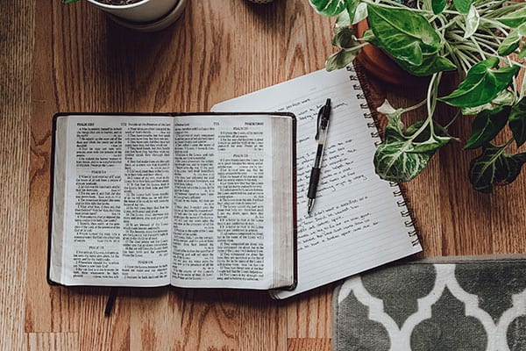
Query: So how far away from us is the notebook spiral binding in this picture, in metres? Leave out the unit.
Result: 1.23
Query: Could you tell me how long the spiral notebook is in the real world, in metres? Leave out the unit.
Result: 0.25
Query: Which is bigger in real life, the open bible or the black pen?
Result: open bible
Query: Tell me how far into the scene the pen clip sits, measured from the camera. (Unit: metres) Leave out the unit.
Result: 1.23
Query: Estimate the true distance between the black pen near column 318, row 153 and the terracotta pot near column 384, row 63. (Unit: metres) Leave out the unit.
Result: 0.14
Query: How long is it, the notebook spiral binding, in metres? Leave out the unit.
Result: 0.23
